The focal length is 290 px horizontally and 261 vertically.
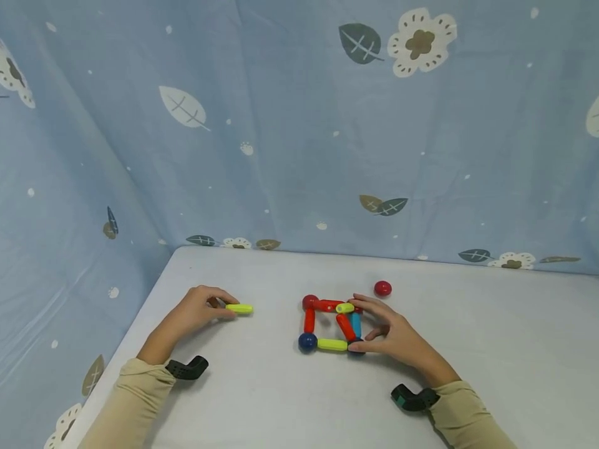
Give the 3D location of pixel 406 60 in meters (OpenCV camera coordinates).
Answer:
(0.138, -0.237, 0.380)

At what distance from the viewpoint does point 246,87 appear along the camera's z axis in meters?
0.414

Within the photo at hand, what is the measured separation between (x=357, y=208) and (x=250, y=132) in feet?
0.820

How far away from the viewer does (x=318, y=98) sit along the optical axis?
0.404 m

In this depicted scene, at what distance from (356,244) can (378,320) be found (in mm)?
181

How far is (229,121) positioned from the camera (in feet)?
1.503

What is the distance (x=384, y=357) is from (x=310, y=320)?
143mm

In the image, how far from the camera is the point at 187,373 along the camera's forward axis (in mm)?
433

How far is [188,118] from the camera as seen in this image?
18.32 inches

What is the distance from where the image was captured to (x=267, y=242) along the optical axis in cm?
67.9

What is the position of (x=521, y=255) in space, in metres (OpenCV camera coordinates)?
(0.481, 0.075, 0.644)

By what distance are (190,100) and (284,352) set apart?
0.495 m

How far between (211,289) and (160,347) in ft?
0.437

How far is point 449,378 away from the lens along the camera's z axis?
1.407ft

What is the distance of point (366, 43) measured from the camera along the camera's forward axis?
0.363 m

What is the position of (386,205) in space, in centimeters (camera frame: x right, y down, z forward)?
(16.1, -4.0, 54.6)

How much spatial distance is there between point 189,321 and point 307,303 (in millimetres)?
218

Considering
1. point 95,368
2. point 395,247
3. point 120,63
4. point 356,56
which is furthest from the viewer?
point 395,247

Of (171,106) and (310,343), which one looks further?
(310,343)

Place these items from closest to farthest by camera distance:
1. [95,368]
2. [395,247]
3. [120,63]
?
1. [120,63]
2. [95,368]
3. [395,247]

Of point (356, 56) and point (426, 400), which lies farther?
point (426, 400)

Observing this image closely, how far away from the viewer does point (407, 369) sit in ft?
1.620

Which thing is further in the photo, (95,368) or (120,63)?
(95,368)
